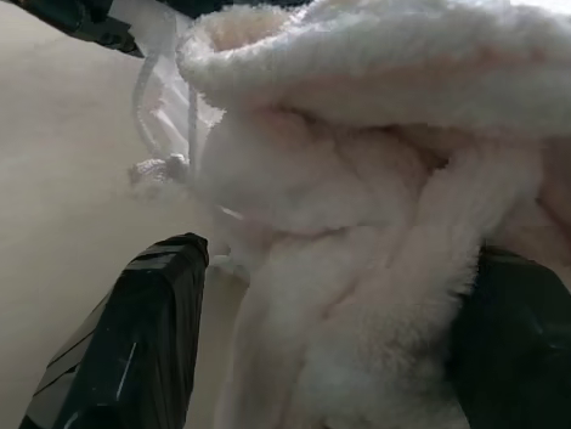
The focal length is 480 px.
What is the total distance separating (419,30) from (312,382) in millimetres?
53

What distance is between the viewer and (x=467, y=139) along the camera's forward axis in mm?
74

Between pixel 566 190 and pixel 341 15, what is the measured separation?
0.045m

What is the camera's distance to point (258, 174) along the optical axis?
0.080 meters

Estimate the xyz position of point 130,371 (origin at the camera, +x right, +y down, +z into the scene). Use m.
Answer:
(-0.020, 0.020, 0.060)

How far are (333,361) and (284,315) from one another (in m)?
0.011

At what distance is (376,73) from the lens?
2.51 inches

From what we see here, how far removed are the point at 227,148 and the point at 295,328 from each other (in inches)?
1.24

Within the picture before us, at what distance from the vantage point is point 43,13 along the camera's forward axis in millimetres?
110

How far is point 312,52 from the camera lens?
0.063 metres

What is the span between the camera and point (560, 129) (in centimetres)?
6.4

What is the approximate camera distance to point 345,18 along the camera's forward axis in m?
0.062

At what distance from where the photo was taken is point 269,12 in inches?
3.05

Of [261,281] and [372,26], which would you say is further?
[261,281]

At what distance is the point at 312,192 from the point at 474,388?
0.125 ft

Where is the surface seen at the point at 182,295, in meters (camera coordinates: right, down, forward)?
(-0.017, 0.013, 0.078)

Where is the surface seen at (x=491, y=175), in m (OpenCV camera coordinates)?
(0.031, -0.006, 0.073)

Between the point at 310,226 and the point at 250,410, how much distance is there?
0.114 ft

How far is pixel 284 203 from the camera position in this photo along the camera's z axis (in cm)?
8.1
